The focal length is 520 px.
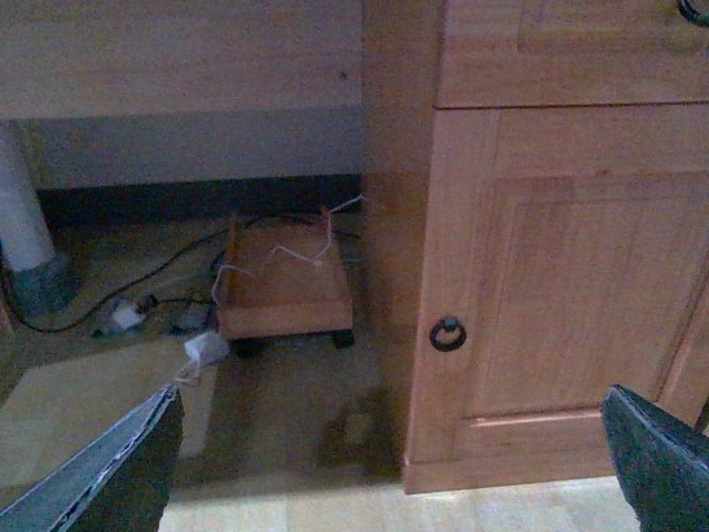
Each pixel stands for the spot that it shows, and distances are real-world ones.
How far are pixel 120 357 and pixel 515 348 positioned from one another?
0.879 meters

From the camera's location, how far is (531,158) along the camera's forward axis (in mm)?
476

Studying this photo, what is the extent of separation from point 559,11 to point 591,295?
0.294 metres

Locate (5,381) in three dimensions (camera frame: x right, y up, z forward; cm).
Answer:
(-71.9, -23.7, 103.2)

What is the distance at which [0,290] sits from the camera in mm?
1070

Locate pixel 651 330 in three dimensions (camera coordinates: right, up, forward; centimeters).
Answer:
(34.8, -7.6, 60.3)

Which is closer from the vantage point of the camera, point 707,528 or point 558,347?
point 707,528

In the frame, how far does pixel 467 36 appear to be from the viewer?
42.6 cm

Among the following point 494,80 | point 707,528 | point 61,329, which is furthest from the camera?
point 61,329

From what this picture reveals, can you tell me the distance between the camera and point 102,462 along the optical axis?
0.245ft

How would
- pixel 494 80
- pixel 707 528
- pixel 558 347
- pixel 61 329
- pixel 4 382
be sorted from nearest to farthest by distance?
pixel 707 528 → pixel 494 80 → pixel 558 347 → pixel 4 382 → pixel 61 329

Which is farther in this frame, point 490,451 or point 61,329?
point 61,329

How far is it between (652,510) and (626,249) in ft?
1.694

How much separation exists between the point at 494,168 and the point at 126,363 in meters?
0.933

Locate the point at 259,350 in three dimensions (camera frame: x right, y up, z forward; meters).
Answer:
(-0.200, -0.177, 1.073)

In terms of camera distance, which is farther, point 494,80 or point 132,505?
point 494,80

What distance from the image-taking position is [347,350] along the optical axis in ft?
3.515

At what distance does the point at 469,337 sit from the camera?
1.904 ft

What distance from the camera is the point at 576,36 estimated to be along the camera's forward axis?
43.8 cm

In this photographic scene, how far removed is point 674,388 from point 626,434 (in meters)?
0.674

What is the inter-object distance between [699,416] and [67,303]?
53.53 inches

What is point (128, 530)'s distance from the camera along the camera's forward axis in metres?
0.078

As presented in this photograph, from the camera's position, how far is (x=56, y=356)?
111.2 cm
